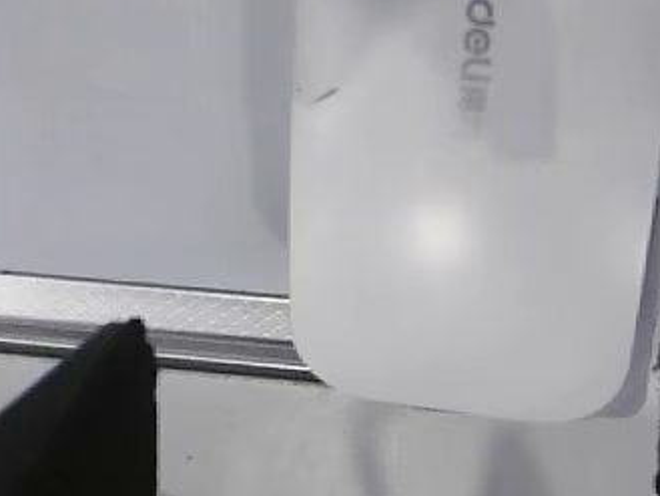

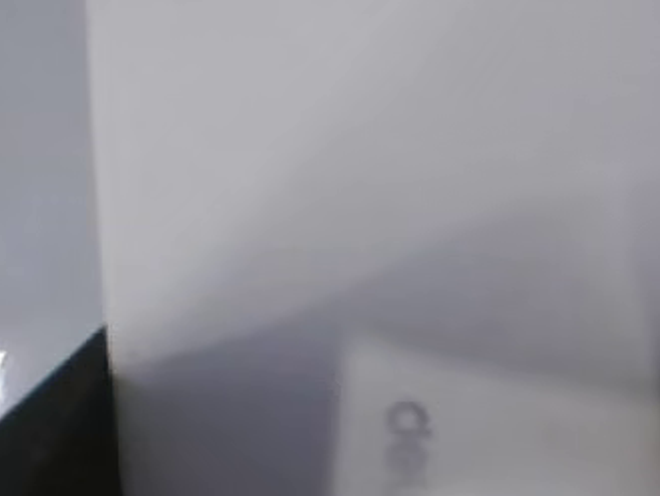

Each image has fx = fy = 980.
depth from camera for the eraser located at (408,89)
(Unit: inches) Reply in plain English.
3.6 inches from the camera.
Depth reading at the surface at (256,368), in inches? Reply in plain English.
The depth is 4.0 inches.
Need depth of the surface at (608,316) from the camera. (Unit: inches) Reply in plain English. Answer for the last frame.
The surface at (608,316) sits about 3.9 inches away.
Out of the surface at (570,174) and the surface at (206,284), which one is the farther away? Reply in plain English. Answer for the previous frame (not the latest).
The surface at (206,284) is the more distant one.
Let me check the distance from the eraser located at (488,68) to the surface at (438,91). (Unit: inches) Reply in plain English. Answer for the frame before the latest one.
~0.4 inches
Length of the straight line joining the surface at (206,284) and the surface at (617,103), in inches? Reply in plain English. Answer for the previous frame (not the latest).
They're about 4.1 inches apart.
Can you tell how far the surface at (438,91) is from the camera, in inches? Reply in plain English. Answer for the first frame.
About 6.3 inches from the camera.
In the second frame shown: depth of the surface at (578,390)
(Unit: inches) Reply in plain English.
Somewhere near 4.0 inches.
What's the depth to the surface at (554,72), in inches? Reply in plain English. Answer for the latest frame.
The camera is 3.5 inches from the surface at (554,72).
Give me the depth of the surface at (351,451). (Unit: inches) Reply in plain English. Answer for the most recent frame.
Roughly 4.2 inches.
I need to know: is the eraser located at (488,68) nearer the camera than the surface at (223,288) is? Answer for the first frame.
yes
